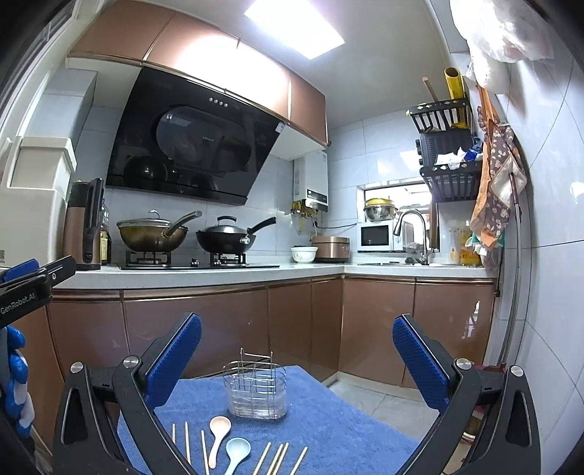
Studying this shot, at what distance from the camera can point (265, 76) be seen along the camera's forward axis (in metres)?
1.073

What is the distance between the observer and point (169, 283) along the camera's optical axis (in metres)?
0.596

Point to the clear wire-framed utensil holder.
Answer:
(255, 393)

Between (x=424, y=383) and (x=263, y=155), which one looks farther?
(x=263, y=155)

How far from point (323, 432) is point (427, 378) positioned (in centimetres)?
47.8

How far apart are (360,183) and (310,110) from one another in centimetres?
81.2

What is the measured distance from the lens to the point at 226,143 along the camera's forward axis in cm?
103.0

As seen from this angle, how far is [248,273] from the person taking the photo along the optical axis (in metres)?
0.823

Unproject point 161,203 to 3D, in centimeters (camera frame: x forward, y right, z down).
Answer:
(106.5, -74.9, -24.9)

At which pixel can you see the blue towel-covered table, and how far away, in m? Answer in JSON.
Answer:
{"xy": [339, 428], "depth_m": 0.396}

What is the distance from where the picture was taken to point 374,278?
1.225 m

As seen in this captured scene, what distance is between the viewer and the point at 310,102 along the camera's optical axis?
4.612 feet

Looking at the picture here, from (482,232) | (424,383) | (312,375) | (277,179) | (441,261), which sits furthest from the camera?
(277,179)

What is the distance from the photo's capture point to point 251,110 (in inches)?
40.35

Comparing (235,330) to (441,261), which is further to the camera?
(441,261)

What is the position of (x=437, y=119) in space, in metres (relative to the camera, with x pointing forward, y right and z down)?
(1.008, 0.855, -0.788)

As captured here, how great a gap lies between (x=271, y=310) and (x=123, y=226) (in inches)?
27.70

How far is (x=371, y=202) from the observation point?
1.765 meters

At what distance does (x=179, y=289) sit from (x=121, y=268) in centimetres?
23.3
